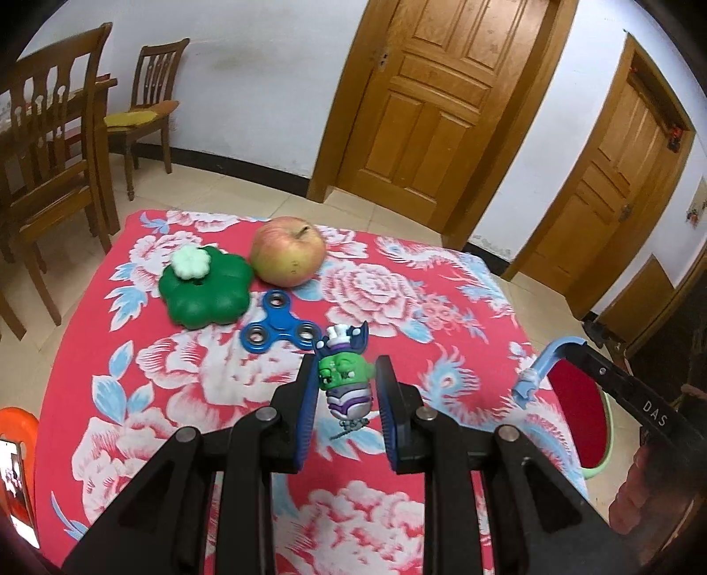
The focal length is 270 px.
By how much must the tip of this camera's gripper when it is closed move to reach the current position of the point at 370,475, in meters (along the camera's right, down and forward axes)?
(0.016, 0.101, 0.039)

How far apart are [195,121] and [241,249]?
163.9cm

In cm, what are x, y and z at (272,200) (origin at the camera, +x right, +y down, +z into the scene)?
(-43.9, -52.1, 143.9)

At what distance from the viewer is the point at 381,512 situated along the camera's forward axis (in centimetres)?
14.9

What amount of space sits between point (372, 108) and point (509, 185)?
90.0 cm

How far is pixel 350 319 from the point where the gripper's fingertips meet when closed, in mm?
141

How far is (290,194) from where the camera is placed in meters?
1.534

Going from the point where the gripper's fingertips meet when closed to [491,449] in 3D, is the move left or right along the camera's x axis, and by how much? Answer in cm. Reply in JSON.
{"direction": "right", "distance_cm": 4.2}

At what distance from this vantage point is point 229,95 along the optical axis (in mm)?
1141

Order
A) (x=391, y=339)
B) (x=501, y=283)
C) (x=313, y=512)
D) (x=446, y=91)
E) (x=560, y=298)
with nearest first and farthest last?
1. (x=313, y=512)
2. (x=391, y=339)
3. (x=446, y=91)
4. (x=501, y=283)
5. (x=560, y=298)

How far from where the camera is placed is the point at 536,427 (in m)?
0.228

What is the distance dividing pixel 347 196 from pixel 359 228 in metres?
0.355

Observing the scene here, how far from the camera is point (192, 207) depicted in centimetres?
121.2

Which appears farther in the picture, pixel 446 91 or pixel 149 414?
pixel 446 91

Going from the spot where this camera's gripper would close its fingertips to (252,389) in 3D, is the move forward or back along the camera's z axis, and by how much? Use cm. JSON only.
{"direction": "forward", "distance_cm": 6.2}

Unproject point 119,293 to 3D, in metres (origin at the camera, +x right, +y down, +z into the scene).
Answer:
(-0.234, 0.001, 0.202)

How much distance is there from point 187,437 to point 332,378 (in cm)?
6.4

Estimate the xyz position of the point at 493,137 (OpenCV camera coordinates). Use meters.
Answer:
(0.819, -0.889, 1.216)

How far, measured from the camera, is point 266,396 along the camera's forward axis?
0.630ft

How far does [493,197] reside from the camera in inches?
50.26

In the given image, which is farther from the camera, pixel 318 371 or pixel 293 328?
pixel 293 328

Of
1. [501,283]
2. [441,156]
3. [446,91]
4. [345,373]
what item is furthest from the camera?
[501,283]

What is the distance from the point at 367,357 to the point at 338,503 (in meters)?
0.132

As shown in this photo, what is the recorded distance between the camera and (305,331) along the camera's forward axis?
24.3 centimetres

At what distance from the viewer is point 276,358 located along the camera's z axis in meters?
0.217

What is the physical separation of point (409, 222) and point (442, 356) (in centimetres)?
153.3

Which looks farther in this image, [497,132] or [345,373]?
[497,132]
